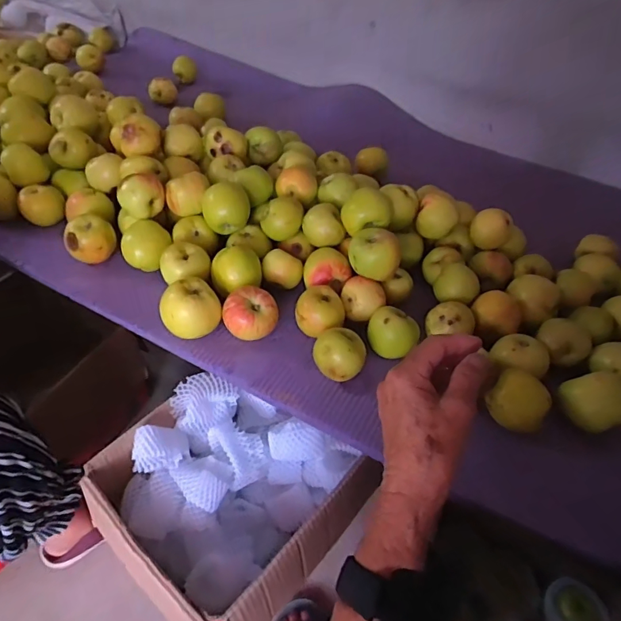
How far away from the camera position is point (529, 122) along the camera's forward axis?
81.9 centimetres

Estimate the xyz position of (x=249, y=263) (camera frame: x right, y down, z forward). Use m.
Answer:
(-0.078, -0.060, 0.589)

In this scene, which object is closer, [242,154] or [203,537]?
[203,537]

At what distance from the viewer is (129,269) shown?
0.645 metres

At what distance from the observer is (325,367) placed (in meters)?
0.527

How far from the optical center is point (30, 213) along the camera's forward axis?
0.696 m

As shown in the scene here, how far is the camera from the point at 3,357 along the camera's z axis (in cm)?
95.1

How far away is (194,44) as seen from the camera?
126.0 centimetres

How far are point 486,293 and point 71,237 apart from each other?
555 mm

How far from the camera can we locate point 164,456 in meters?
0.670

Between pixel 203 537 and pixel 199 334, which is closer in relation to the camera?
pixel 199 334

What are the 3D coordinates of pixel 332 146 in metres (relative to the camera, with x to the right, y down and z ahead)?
(0.060, -0.436, 1.219)

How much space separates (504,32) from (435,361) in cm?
78.8

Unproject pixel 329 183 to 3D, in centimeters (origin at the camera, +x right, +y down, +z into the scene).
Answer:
(2.8, -18.9, 68.4)

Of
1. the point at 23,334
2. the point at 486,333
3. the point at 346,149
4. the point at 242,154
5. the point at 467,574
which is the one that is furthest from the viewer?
the point at 346,149

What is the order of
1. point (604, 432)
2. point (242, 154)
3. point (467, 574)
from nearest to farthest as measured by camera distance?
point (604, 432)
point (467, 574)
point (242, 154)

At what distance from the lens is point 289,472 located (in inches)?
29.73

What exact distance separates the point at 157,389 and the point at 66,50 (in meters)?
0.911

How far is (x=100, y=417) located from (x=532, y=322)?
30.92 inches

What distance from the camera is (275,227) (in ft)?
2.091

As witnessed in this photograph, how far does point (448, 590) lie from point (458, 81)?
38.30 inches

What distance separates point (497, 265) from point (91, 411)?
0.763m

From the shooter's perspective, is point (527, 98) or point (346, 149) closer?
point (527, 98)
